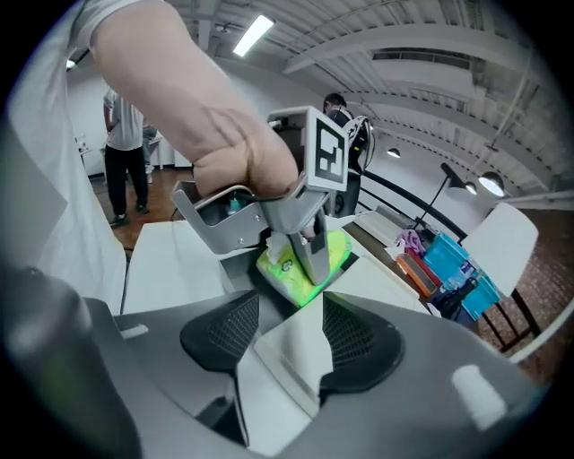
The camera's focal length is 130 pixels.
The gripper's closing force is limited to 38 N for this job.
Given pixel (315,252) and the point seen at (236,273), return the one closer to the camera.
pixel (315,252)
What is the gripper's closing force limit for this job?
38 N
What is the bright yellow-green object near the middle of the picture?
It looks like a soft, shiny plastic packet.
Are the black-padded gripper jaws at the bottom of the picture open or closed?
The jaws are open, with a gap between them.
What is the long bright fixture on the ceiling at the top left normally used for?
Lighting the room
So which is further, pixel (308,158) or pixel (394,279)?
pixel (394,279)
